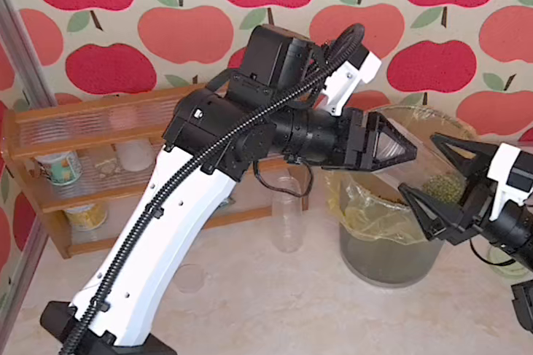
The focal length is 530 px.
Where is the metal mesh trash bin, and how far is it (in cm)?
(376, 262), 100.0 cm
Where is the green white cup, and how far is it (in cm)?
(65, 168), 92.9 cm
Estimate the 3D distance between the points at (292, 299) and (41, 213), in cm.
46.5
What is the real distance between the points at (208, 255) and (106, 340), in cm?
58.9
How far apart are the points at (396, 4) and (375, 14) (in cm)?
4.2
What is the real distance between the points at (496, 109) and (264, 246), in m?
0.610
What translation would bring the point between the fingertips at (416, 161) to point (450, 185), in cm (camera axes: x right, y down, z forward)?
4.7, 2.9, 2.0
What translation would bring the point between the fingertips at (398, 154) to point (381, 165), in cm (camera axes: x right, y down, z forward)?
-3.1, 1.7, -6.4
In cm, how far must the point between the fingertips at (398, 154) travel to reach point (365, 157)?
9.5
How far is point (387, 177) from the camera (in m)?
0.644
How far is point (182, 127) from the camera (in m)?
0.486
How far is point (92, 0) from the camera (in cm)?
100.2
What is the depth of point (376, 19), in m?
1.042
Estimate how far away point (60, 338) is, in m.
0.473
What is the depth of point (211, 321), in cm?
95.6
